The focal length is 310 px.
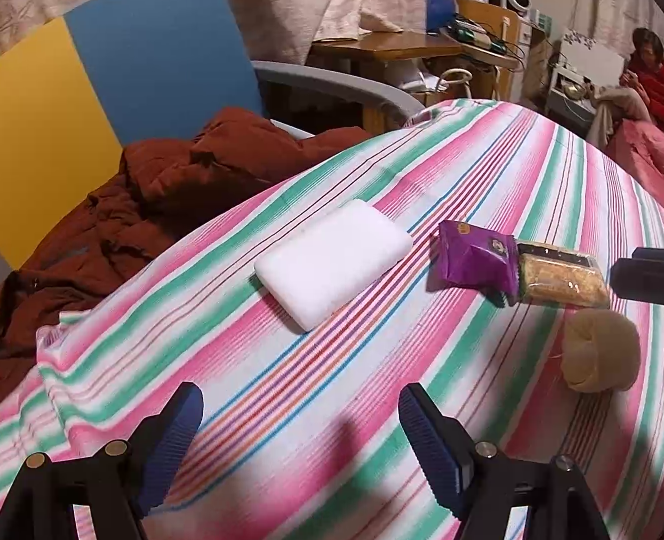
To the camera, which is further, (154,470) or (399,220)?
(399,220)

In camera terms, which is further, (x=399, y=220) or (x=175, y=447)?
(x=399, y=220)

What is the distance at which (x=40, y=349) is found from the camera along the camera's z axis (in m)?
0.155

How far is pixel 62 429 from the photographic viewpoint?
0.129m

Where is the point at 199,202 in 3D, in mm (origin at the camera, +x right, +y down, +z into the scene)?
(-143, -77, 310)

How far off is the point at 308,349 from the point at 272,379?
0.092 ft

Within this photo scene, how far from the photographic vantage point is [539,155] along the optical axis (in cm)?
33.1

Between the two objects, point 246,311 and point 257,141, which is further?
point 257,141

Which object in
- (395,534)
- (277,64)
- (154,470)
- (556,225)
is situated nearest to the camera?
(154,470)

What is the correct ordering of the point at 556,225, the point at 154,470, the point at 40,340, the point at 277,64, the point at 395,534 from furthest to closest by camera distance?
the point at 277,64
the point at 556,225
the point at 40,340
the point at 395,534
the point at 154,470

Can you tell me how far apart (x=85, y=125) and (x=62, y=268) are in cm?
31.5

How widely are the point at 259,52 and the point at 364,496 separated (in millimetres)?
928

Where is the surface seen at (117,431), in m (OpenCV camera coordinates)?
(-0.132, 0.098, 0.137)

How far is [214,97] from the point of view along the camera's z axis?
60.6 centimetres

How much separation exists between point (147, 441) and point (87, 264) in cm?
47.7

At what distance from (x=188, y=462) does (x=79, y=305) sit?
340mm

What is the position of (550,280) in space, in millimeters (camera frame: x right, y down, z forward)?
(163, 3, 187)

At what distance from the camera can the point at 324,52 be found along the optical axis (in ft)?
2.174

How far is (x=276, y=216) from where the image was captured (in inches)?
9.52

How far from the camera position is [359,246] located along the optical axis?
202mm

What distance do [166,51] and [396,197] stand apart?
0.628 m

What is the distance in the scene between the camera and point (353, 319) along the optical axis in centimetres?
18.9

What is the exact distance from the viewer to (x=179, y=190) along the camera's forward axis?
308mm
